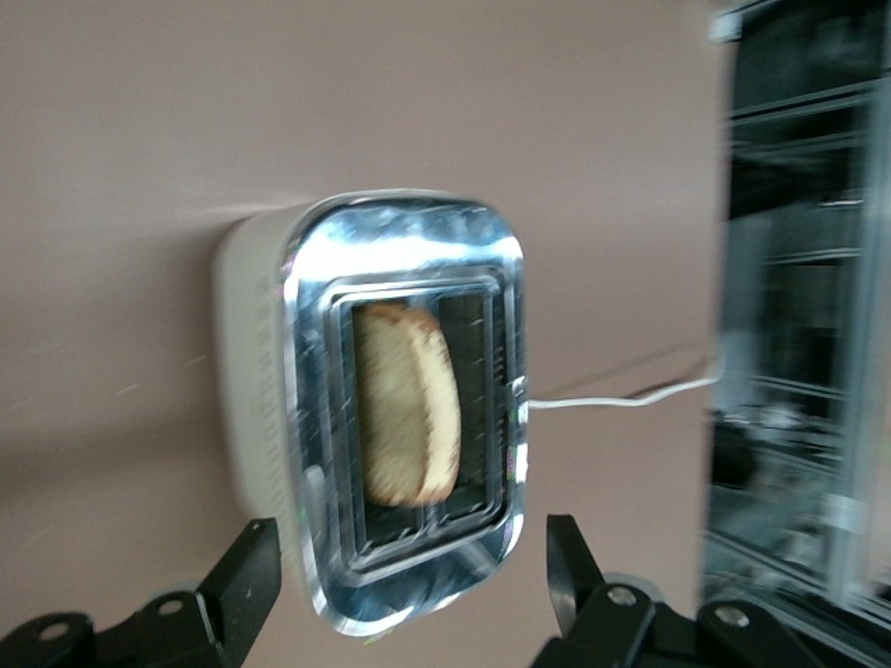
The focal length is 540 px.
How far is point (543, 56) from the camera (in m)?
0.541
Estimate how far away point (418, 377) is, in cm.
25.8
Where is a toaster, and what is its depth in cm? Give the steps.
Pixel: (258, 376)
Opposite edges: (365, 192), (381, 632)
Size in the image = sqrt((381 - 365)^2 + (632 - 192)^2) = 440 px
True size ≈ 23.9 cm
Distance = focal length * true size / size in the image = 540 * 23.9 / 440 = 29.3 cm
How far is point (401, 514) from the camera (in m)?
0.308
